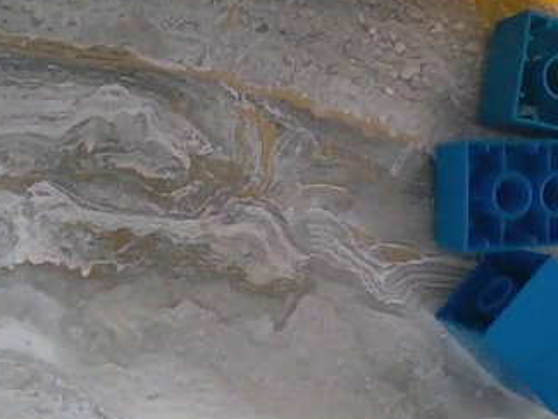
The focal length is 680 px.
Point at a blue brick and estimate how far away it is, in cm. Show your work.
Position in the image: (508, 195)
Edge pixels: (540, 140), (540, 245)
Apparent size = 245 - 140 = 105 px
True size: about 3.1 cm
Distance from the camera = focal length * true size / apparent size = 680 * 3.1 / 105 = 20.1 cm
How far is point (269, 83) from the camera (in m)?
0.192
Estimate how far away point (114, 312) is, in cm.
18.5
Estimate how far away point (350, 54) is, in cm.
19.9
